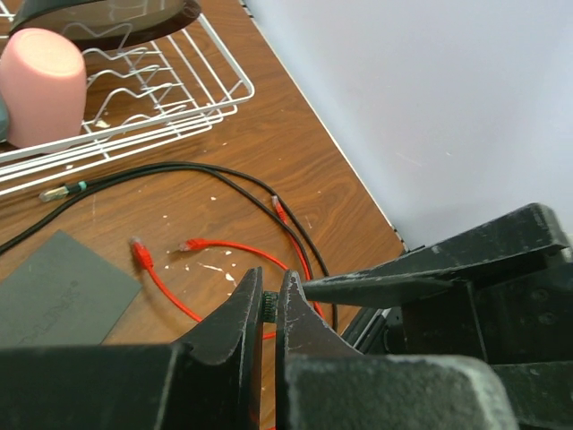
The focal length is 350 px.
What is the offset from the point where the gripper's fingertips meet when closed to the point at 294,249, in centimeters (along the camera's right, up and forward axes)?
(1.1, -2.7, 41.7)

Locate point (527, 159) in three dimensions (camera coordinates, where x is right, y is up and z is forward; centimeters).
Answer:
(43.1, 10.6, 63.2)

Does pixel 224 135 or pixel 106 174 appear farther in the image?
pixel 224 135

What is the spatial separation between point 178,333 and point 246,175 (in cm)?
26.5

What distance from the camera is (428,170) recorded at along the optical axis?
746 millimetres

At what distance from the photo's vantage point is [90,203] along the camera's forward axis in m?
0.396

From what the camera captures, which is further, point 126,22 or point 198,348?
point 126,22

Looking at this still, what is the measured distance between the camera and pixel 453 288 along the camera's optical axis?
18.2cm

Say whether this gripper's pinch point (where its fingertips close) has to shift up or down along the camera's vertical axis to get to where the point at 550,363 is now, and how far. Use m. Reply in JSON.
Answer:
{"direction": "down", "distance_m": 0.031}

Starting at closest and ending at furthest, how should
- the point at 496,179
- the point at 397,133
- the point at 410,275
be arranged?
1. the point at 410,275
2. the point at 496,179
3. the point at 397,133

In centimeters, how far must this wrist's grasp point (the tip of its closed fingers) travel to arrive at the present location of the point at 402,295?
7.7

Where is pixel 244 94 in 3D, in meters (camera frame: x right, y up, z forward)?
(-0.089, 0.231, 0.652)

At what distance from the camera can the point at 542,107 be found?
23.30 inches

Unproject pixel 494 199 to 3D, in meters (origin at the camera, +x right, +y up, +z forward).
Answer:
(0.403, 0.037, 0.690)

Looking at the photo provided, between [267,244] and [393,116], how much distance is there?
0.418m

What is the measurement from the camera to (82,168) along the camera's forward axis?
398mm

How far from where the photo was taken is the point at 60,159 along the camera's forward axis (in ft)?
1.264

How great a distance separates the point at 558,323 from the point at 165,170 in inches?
17.69

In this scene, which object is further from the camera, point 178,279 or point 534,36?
point 534,36

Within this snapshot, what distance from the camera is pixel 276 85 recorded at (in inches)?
28.68

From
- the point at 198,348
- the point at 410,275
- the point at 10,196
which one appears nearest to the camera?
the point at 198,348

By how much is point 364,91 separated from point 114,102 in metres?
0.511

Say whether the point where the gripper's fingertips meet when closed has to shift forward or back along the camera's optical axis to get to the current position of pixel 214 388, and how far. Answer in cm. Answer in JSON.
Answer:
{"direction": "back", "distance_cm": 10.3}

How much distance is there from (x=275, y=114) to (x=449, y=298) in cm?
57.0

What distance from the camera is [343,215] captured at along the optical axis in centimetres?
68.8

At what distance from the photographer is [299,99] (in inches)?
29.96

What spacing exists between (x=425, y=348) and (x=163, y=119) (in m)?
0.328
